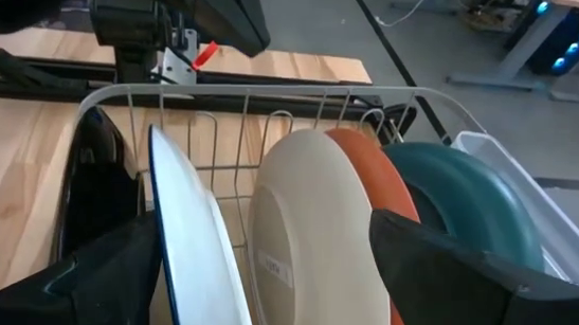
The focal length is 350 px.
Operator: Horizontal and vertical move so the jaws point at the white bowl at column 317, row 233?
Robot: Right: 3.0 cm; down: 4.9 cm.
Operator: What is the forward (approach-axis) distance from the jaw tips to the white bowl at column 317, row 233?
Robot: 7.4 cm.
Operator: From the jaws, how far left or right is the white blue-rimmed plate at column 190, row 245?
Robot: Left: 2.6 cm.
